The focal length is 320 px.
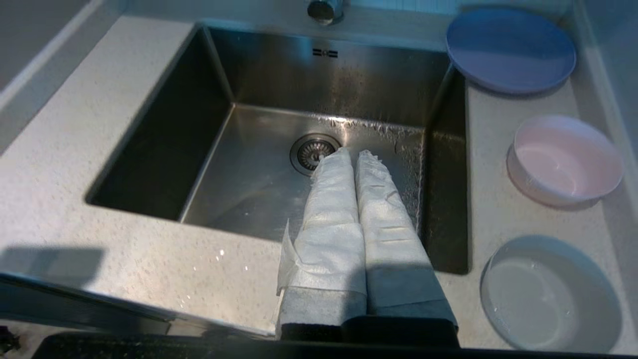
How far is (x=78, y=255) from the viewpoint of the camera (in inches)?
14.64

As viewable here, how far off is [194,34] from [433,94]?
47.8cm

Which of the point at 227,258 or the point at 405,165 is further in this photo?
the point at 405,165

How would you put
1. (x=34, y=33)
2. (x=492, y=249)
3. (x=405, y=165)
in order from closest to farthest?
(x=492, y=249)
(x=34, y=33)
(x=405, y=165)

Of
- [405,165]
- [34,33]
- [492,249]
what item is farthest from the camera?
[405,165]

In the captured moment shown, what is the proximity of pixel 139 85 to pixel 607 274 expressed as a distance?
671 mm

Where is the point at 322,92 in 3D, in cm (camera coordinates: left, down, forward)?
(-0.4, -18.9, 70.0)

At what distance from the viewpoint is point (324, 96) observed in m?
0.706

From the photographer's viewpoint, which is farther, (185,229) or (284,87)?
(284,87)

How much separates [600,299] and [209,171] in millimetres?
646

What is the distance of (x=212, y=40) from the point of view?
0.638 meters

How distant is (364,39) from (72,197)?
51.5 cm

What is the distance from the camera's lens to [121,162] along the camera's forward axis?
0.476 m

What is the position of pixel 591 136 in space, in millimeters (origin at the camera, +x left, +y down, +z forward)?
(-336, -53, 396)

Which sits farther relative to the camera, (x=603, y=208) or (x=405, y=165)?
(x=405, y=165)

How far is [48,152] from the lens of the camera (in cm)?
45.1

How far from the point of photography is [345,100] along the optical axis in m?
0.703

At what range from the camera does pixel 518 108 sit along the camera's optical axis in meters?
0.469

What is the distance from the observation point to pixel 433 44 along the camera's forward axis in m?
0.567

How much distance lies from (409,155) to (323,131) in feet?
0.651

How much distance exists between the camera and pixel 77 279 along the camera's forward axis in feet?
1.168

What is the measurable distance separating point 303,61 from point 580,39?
0.460 m

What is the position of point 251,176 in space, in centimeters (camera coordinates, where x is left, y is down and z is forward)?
(14.6, -0.7, 68.0)
